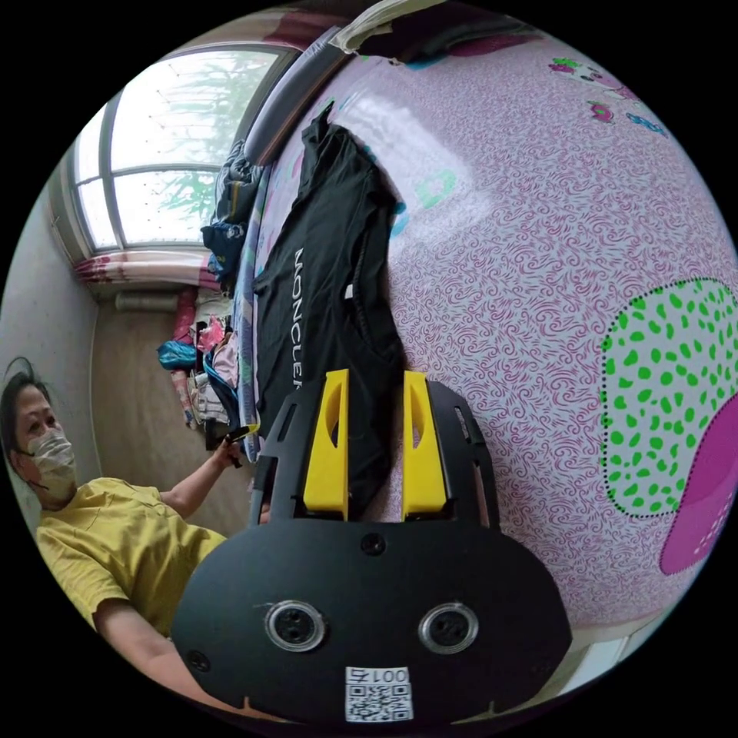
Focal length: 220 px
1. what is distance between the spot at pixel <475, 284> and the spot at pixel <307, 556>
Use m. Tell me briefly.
approx 0.170 m
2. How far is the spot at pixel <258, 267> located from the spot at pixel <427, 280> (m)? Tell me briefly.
0.916 m or so.
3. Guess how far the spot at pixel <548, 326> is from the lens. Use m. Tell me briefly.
0.100 m or so.
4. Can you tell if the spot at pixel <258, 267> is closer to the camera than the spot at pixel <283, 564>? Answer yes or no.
no
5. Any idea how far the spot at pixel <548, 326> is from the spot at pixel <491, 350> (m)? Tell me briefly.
About 0.041 m.
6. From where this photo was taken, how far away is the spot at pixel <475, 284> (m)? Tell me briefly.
0.135 m or so.
